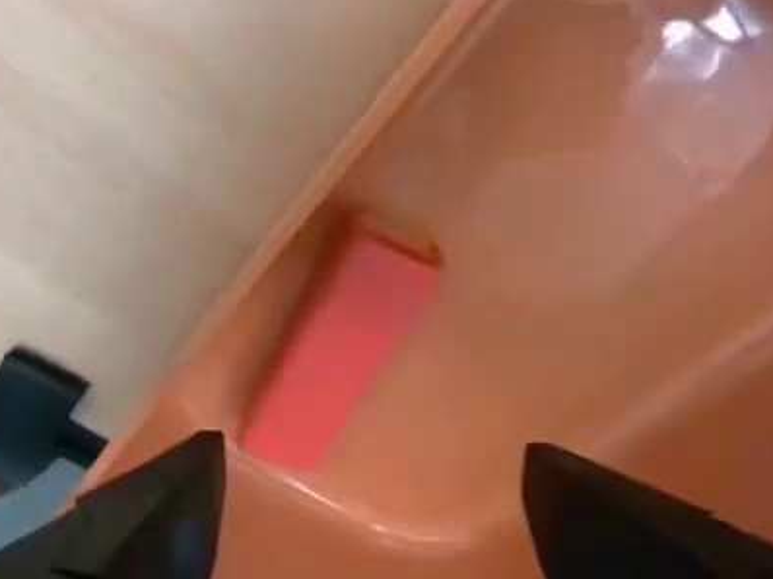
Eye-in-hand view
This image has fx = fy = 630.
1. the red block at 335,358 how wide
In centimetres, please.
About 2.3 centimetres.
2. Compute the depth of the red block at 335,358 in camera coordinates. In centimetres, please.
About 15.9 centimetres.
